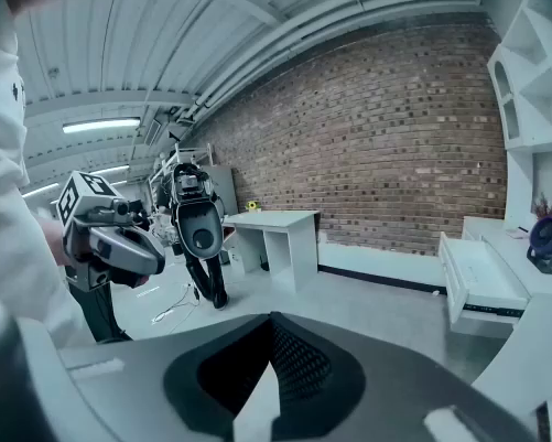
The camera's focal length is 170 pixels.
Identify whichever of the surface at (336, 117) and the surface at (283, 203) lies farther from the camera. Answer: the surface at (283, 203)
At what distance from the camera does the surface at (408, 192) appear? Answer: about 1.22 m
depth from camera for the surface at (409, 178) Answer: about 1.18 m
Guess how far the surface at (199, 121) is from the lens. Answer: about 2.87 m
